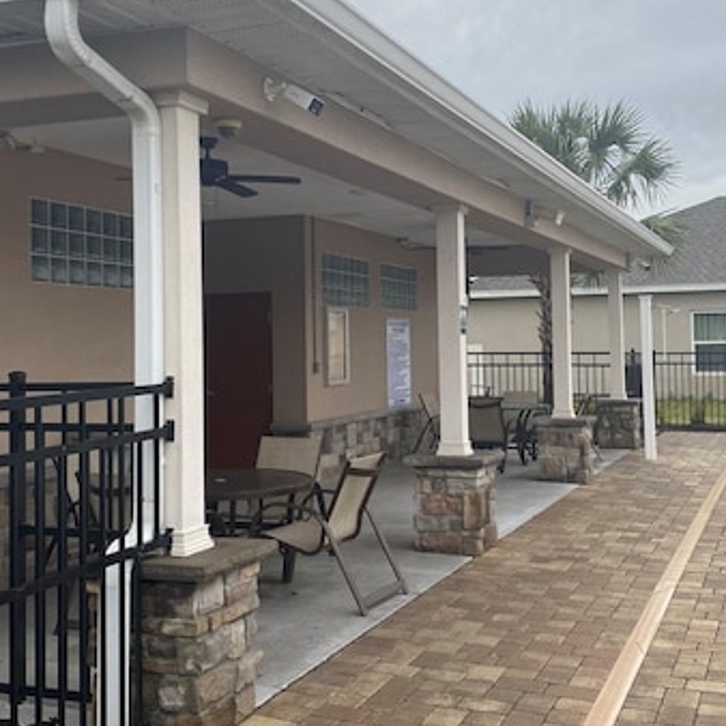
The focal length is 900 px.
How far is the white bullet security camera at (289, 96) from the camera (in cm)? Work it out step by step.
Edges: (262, 87), (324, 106)
Actual size ~ 29.3 cm
Size in pixels = sqrt((324 - 262)**2 + (106 - 87)**2) = 65 px
Depth = focal length * actual size / size in pixels = 900 * 29.3 / 65 = 405.7 cm
